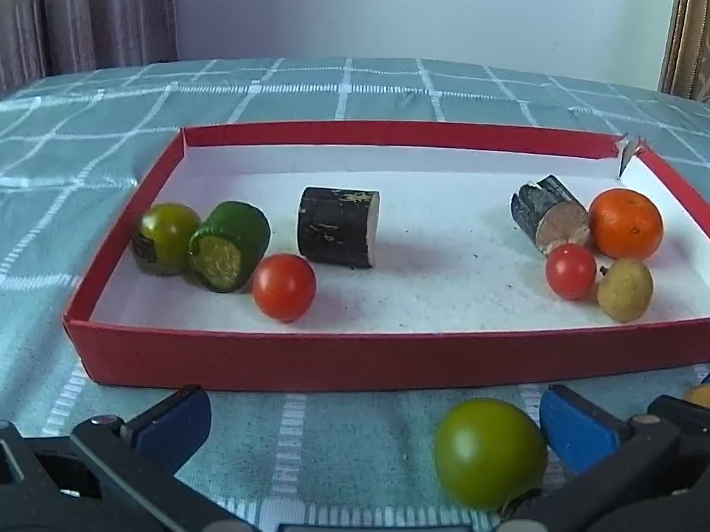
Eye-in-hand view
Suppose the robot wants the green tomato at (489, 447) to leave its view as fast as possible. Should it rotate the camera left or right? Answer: left
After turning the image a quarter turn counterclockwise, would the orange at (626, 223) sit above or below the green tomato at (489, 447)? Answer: above
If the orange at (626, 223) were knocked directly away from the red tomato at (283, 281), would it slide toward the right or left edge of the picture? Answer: right
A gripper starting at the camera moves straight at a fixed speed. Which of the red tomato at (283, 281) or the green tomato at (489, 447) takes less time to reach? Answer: the green tomato
